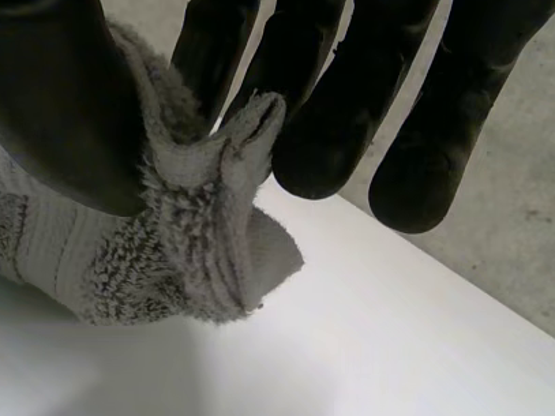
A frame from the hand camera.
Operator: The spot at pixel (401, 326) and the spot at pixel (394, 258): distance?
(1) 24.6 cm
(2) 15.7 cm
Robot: (2)
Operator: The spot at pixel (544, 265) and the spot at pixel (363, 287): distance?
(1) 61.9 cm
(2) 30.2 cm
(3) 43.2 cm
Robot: (2)
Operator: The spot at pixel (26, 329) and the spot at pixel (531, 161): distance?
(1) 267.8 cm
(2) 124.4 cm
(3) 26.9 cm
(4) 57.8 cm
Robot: (4)
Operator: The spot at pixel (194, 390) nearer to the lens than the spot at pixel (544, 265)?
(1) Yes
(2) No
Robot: (1)
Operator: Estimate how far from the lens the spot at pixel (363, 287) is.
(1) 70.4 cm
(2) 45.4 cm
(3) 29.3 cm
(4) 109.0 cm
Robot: (2)
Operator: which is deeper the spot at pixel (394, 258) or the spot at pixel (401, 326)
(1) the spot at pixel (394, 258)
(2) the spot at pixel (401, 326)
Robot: (1)
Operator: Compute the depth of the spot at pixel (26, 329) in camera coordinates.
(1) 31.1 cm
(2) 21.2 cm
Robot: (2)
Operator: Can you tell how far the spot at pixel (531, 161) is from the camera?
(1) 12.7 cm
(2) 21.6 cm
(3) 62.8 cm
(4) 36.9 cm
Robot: (3)
